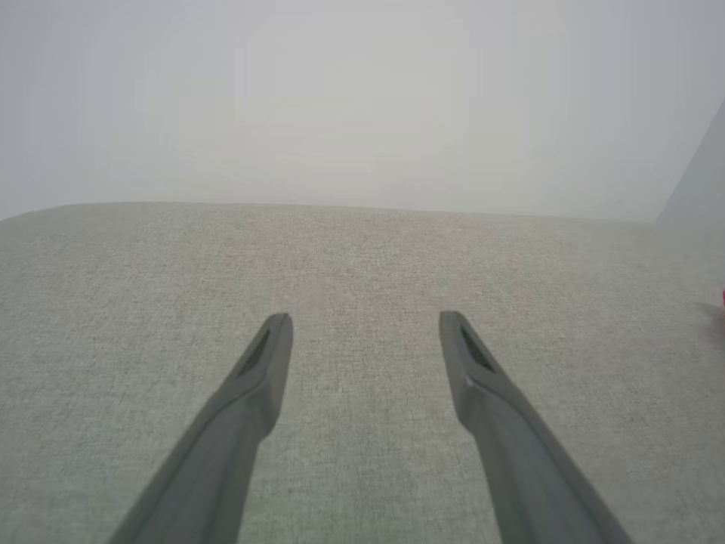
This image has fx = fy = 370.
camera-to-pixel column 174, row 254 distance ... 30.0cm
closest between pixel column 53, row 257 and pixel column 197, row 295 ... pixel column 197, row 295
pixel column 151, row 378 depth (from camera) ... 19.6cm
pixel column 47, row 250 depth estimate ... 30.6cm
